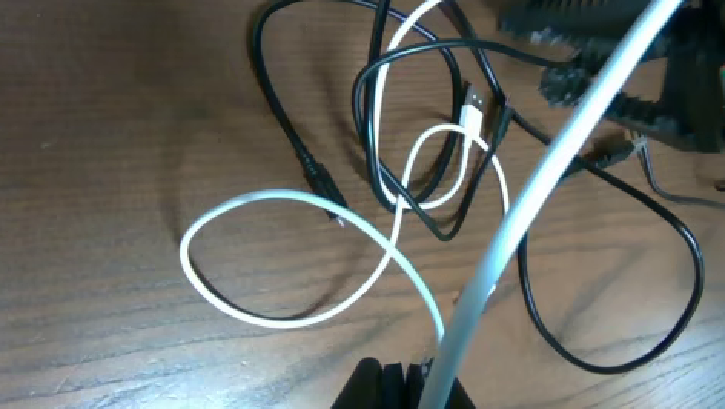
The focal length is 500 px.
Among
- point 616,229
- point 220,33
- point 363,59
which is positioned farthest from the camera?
point 616,229

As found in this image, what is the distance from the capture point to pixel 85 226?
0.198m

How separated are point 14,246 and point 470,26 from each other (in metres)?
0.234

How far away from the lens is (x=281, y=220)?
0.750 ft

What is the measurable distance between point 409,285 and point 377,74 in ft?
0.344

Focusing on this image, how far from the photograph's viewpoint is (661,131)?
20.1 cm

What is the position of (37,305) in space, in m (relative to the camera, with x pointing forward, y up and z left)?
(0.191, -0.037, 0.118)

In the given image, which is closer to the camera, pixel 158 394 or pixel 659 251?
pixel 158 394

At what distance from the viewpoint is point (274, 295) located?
0.739 feet

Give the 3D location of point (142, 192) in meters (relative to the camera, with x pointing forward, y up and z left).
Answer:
(0.206, 0.005, 0.087)

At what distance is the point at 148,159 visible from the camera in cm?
20.8

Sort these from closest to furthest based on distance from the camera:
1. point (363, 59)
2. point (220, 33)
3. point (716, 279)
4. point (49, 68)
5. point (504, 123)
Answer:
point (49, 68) < point (220, 33) < point (363, 59) < point (504, 123) < point (716, 279)

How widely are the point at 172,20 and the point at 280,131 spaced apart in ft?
0.204

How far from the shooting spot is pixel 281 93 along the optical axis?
232 mm

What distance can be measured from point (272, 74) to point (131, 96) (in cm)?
5.9

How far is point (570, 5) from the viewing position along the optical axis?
179 mm

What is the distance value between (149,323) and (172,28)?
121 mm

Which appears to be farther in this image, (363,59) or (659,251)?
(659,251)

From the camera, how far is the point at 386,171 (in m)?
0.244

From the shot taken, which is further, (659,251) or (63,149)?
(659,251)

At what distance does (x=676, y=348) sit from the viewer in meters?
0.336

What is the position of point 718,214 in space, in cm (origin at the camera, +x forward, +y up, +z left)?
(36.5, -0.8, -27.8)

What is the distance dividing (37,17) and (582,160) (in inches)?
11.23
